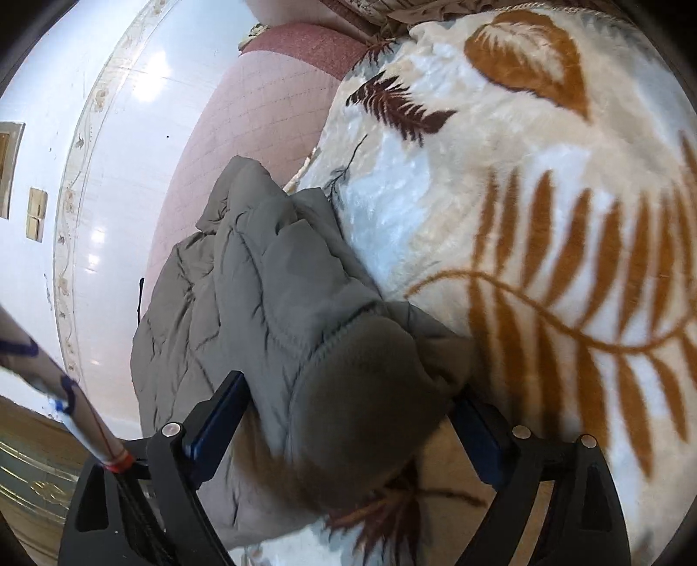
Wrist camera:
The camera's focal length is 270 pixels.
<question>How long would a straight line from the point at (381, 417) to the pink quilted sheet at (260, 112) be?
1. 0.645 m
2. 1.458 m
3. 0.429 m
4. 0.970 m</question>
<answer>3</answer>
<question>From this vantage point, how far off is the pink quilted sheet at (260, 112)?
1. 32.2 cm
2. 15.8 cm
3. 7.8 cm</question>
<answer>1</answer>
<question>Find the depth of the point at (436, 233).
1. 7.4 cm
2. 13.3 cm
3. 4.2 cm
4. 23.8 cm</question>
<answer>2</answer>
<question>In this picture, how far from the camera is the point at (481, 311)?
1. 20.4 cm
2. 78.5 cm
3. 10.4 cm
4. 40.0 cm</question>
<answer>3</answer>
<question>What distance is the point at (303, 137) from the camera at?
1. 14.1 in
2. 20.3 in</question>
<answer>1</answer>
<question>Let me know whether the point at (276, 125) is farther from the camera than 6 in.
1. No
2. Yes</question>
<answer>2</answer>
